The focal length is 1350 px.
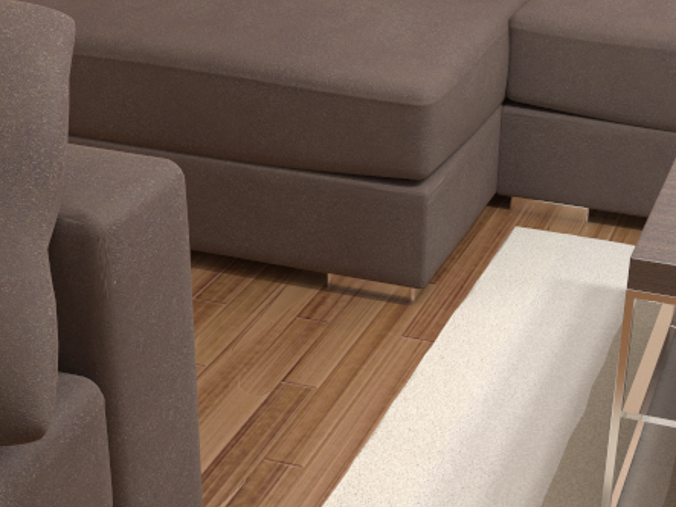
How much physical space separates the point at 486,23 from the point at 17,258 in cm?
199

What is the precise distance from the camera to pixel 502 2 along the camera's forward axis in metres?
3.60

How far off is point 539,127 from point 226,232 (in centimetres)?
90

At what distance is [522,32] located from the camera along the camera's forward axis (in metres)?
3.50

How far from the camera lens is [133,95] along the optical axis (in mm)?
3242

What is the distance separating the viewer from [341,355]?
2992mm

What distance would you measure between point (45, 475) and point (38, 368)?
156mm

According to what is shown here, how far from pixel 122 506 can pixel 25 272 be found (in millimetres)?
440

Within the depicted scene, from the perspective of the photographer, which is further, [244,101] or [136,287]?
[244,101]

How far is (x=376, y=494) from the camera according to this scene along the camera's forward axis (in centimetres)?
249

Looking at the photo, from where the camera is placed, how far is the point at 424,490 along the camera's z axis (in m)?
2.50

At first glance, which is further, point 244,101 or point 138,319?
point 244,101

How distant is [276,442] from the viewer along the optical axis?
8.76ft

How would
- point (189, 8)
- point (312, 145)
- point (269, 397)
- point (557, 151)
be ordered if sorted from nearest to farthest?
point (269, 397), point (312, 145), point (189, 8), point (557, 151)

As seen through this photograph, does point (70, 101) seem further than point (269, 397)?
Yes

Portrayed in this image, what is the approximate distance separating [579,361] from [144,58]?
3.99 ft

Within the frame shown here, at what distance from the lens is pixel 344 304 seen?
3215mm

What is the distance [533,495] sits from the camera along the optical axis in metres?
2.49

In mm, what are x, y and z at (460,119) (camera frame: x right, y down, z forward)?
(287, -312, 3181)

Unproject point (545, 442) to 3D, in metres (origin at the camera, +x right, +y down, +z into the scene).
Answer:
(0.41, 0.37, 2.66)

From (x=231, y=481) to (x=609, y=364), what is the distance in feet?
3.00

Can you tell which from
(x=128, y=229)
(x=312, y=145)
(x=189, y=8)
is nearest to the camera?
(x=128, y=229)

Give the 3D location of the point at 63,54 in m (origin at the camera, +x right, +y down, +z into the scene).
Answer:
(-0.36, -0.26, 1.84)
